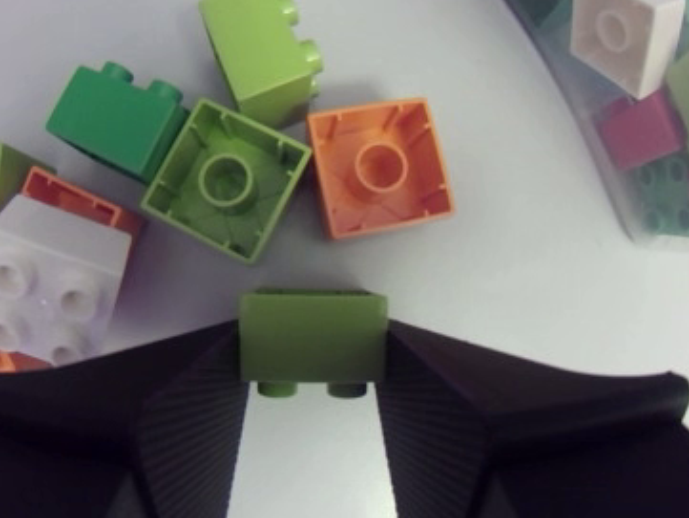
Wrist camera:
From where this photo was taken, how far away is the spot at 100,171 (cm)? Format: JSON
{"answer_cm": 11.6}
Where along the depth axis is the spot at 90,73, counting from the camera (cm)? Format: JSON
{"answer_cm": 8.6}
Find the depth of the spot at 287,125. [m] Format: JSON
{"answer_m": 0.120}
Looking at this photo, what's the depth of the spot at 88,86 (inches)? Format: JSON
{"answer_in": 3.4}
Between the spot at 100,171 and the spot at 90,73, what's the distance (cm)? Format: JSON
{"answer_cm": 3.7}
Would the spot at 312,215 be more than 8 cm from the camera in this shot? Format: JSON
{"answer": true}
